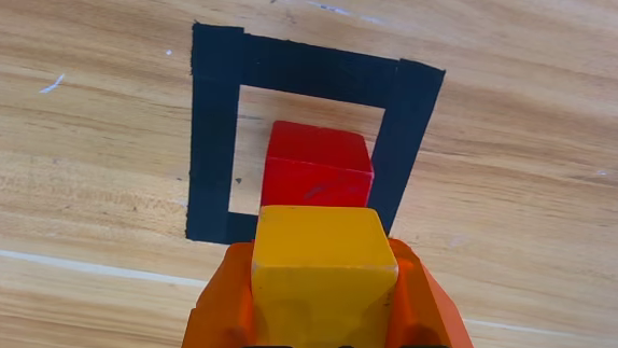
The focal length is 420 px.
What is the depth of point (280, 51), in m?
0.17
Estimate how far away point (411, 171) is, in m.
0.20
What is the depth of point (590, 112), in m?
0.18
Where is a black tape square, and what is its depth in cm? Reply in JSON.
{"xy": [214, 125], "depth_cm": 18.6}
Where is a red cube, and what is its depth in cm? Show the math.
Pixel: (315, 167)
Edge pixels: (264, 163), (373, 170)
Size in pixels = √((373 - 264)² + (170 - 163)²) = 109 px
Physical size ≈ 3.9 cm
Depth = focal length × physical size / size in pixels = 420 × 3.9 / 109 = 15.0 cm
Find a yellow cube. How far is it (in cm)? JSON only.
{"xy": [323, 252], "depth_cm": 12.0}
